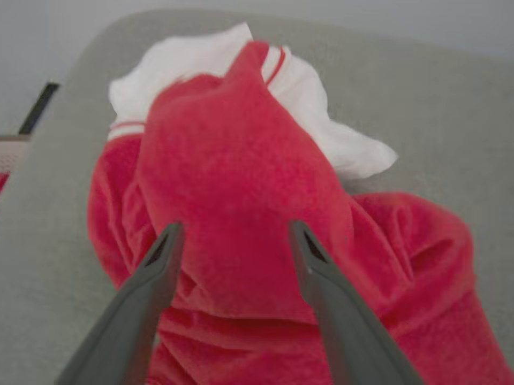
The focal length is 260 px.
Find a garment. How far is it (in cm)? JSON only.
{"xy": [231, 181], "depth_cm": 13.0}
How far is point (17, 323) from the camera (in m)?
0.178
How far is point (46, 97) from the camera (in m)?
0.688
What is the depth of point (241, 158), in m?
0.131
